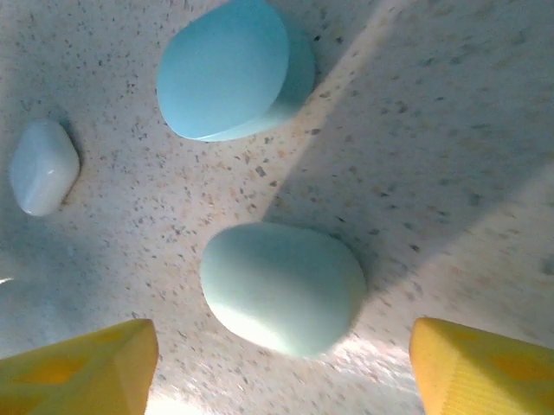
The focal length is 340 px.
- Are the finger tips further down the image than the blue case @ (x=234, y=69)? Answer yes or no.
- Yes.
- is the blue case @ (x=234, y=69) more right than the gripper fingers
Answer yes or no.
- no
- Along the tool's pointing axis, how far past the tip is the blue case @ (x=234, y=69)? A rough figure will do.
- It's 0.05 meters.
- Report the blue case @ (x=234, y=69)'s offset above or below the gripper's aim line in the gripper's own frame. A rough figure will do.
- Move 0.07 meters up.
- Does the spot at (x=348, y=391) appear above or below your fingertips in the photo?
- In the photo, the spot at (x=348, y=391) is below the fingertips.
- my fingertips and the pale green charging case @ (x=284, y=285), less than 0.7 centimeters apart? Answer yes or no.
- no
